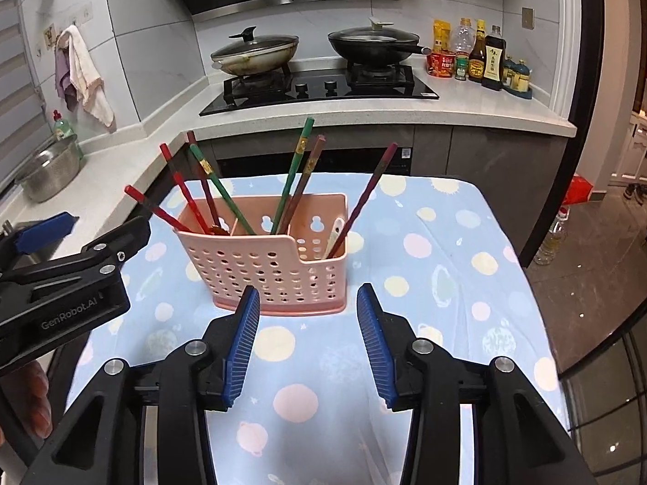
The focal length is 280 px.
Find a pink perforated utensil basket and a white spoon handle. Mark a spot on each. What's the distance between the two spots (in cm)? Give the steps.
Pink perforated utensil basket: pixel (270, 268), depth ≈ 29.3 cm
White spoon handle: pixel (335, 231), depth ≈ 32.4 cm
Difference across the image ≈ 8.0 cm
Depth difference = 32.4 - 29.3 = 3.1 cm
Distance = √(difference across the image² + depth difference²) = √(8.0² + 3.1²) = 8.6 cm
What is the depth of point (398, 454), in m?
0.208
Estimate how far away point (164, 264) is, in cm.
43.3
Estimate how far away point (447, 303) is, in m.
0.336
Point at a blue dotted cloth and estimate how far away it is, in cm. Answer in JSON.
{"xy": [435, 296], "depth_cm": 34.7}
